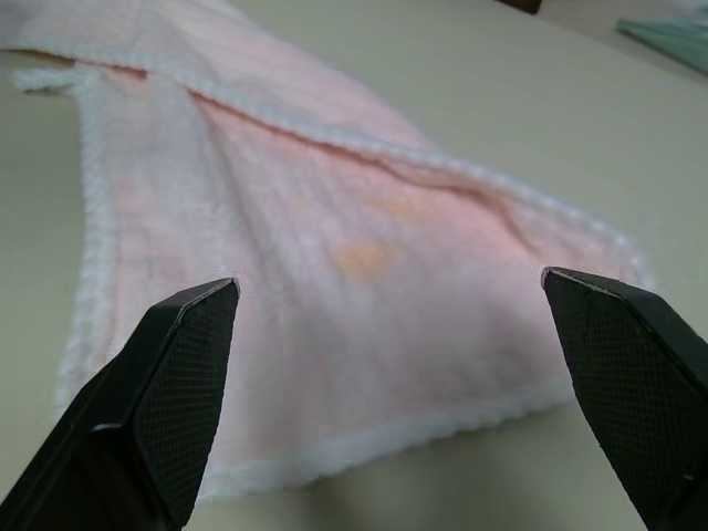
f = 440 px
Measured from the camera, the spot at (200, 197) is 19.7 centimetres away.
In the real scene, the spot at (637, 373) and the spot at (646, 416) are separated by 0.7 centimetres, point to point.
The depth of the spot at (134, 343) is 6.8 centimetres.
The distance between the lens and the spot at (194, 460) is 7.3 centimetres.
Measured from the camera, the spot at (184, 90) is 25.7 centimetres away.
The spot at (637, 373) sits 6.9 centimetres from the camera.
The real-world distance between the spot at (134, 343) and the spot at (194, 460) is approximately 2.3 centimetres.
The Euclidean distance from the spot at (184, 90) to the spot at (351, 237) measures 14.9 centimetres.
